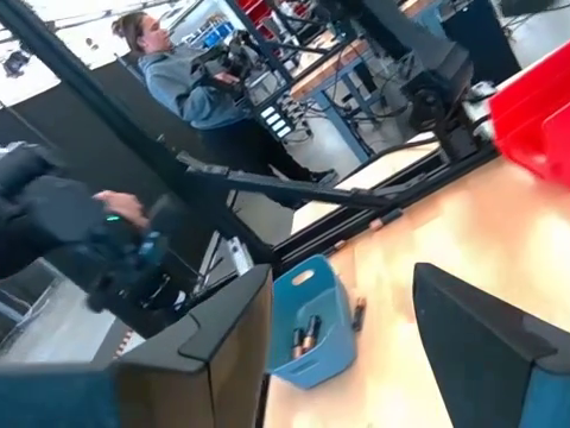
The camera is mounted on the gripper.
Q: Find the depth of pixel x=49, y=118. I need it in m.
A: Estimated at 2.729 meters.
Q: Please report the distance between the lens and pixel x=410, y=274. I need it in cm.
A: Approximately 46.5 centimeters.
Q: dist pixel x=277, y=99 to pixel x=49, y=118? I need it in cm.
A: About 171.1 centimeters.
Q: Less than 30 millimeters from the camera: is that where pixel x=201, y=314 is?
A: no
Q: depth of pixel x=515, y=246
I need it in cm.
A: The camera is 38.8 centimeters from pixel x=515, y=246.
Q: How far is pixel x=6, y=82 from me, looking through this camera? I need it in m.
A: I'd say 3.216 meters.
